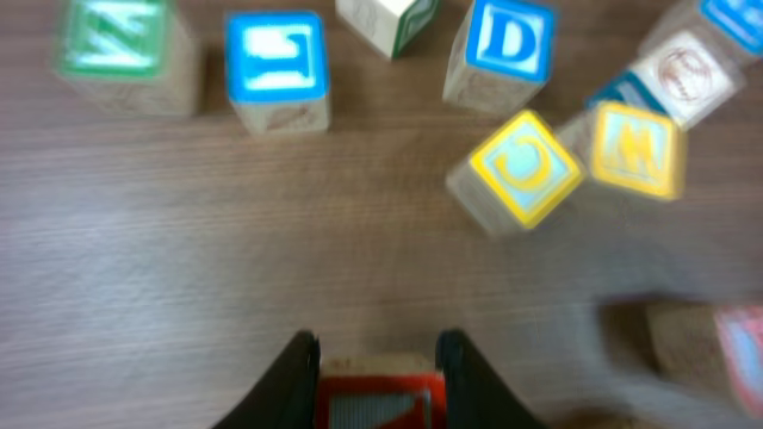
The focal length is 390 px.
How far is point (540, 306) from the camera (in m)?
0.16
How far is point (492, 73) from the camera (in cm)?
13.7
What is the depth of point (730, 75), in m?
0.14
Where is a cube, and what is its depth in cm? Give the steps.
Pixel: (277, 58)
Endpoints: (226, 75), (326, 69)
Size in the image = √((326 - 226)² + (75 - 69)²) = 100 px
Real size ≈ 3.3 cm
Distance = focal length · real size / size in the image = 390 · 3.3 / 100 = 12.9 cm
